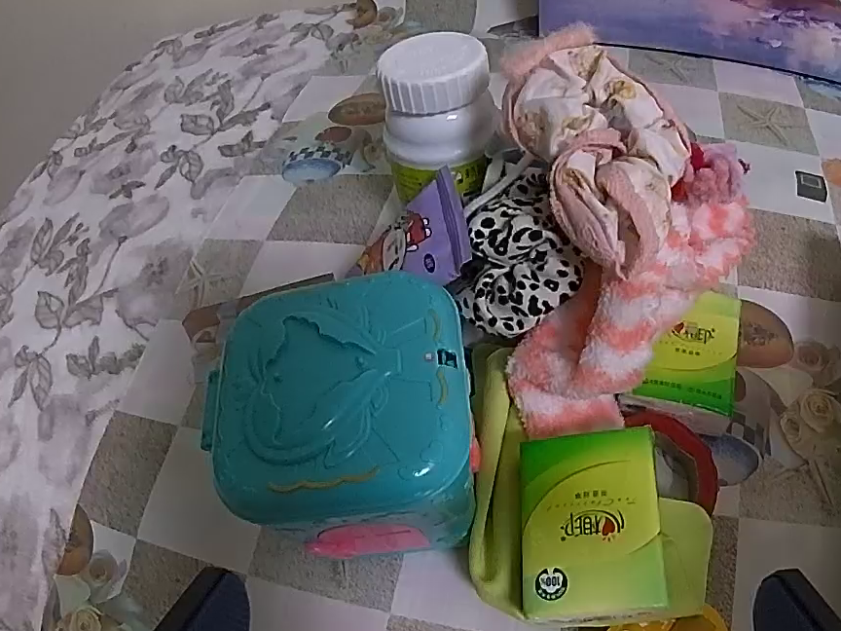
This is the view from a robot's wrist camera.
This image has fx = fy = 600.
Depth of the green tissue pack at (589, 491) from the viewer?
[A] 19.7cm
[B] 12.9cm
[A] 19.7cm
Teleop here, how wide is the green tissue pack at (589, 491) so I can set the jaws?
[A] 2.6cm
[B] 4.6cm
[B] 4.6cm
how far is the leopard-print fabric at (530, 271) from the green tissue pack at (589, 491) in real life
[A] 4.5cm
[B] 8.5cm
[B] 8.5cm
